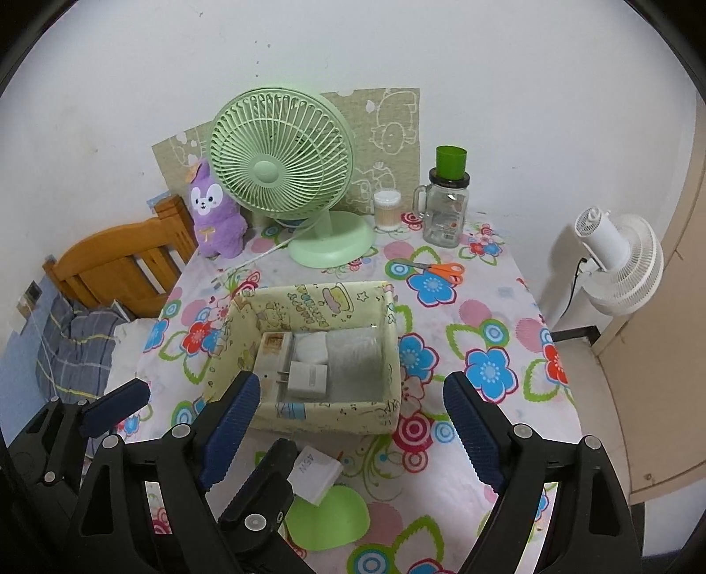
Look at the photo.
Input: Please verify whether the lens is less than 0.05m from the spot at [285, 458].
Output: no
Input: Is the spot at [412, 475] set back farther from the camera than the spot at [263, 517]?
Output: yes
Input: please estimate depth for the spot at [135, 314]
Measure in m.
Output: 0.825m
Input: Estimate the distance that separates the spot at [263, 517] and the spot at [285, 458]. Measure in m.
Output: 0.032m
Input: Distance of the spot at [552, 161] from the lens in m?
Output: 0.450m
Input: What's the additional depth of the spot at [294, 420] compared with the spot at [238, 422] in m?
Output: 0.147m
